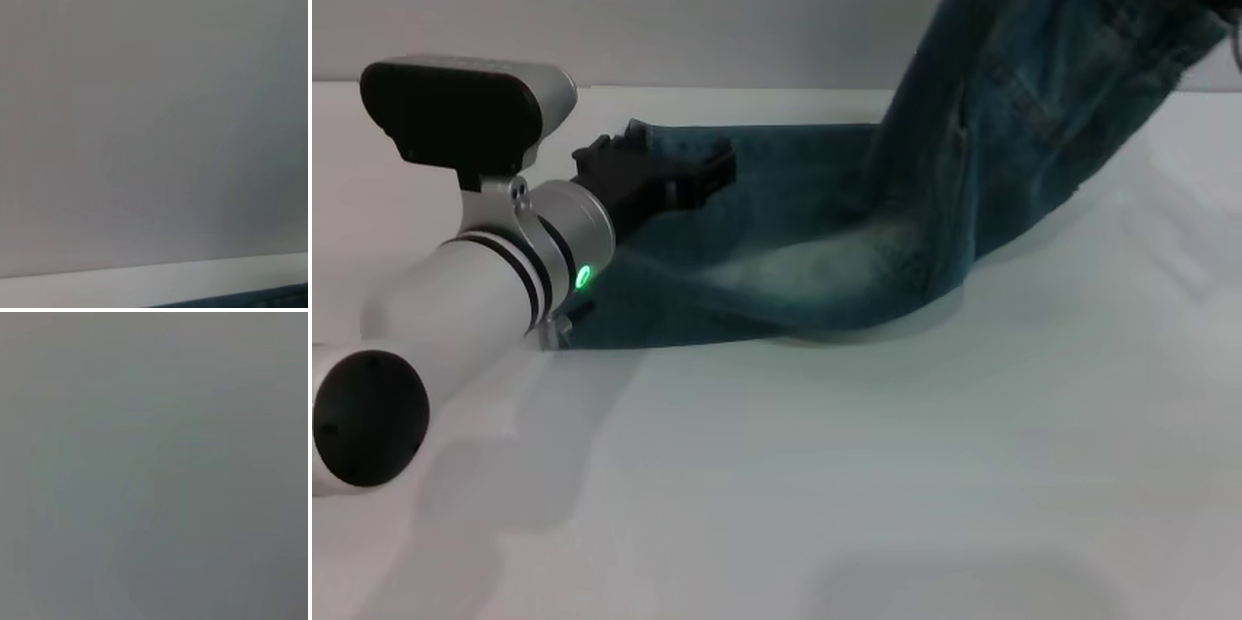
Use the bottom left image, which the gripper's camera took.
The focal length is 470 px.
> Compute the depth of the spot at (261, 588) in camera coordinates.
34.3 centimetres
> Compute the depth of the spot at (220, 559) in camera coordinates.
34.9 centimetres
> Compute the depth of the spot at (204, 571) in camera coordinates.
35.2 centimetres
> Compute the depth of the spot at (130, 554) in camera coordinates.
36.9 centimetres
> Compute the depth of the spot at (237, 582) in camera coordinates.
34.7 centimetres
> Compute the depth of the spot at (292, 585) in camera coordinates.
33.8 centimetres
